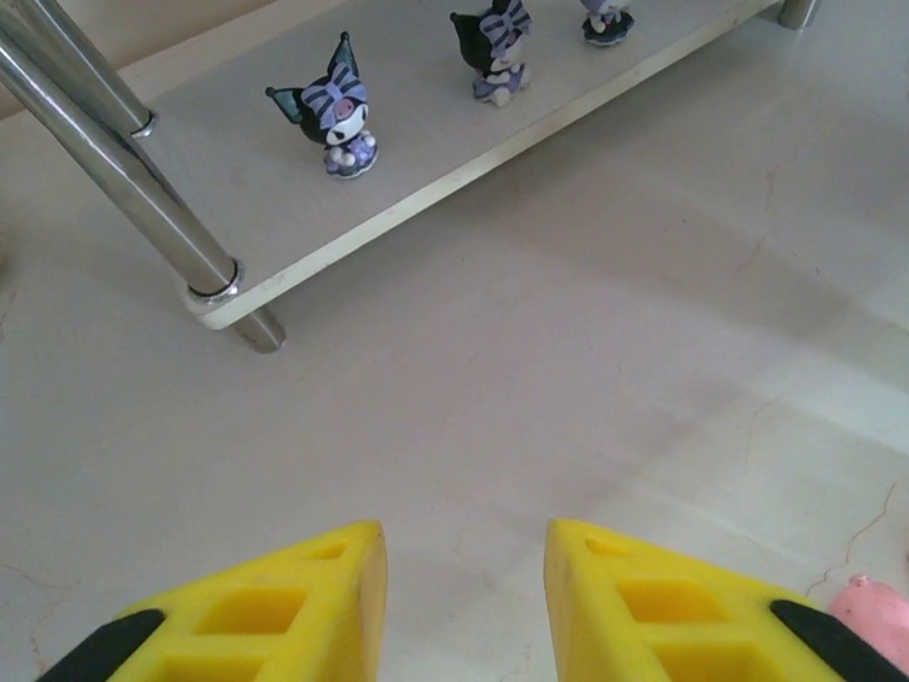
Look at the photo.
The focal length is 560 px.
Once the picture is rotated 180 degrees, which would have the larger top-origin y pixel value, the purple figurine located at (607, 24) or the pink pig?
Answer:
the purple figurine
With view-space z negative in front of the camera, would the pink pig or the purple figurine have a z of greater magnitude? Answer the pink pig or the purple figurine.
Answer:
the purple figurine
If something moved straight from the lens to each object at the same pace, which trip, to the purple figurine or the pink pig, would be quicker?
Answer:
the pink pig
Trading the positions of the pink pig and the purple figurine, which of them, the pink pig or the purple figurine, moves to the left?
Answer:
the pink pig
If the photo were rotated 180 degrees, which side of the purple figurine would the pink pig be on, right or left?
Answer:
left
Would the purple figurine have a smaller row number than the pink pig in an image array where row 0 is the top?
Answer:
yes
